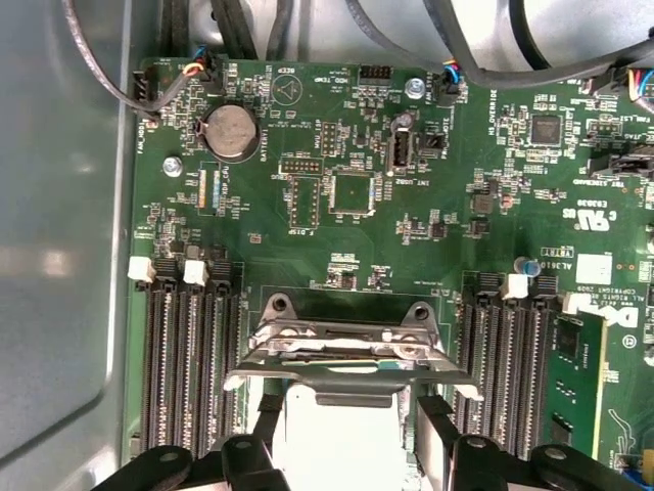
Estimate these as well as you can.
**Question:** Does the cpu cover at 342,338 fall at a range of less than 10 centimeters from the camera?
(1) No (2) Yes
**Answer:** (1)

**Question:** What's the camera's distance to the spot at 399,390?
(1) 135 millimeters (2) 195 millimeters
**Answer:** (1)

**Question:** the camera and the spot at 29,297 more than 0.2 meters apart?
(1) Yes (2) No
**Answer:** (2)

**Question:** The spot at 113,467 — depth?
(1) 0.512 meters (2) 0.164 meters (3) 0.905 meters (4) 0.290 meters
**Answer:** (2)

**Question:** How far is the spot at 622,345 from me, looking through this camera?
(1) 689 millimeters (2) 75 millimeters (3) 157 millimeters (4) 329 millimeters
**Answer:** (3)

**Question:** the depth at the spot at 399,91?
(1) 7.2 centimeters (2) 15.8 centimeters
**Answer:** (2)

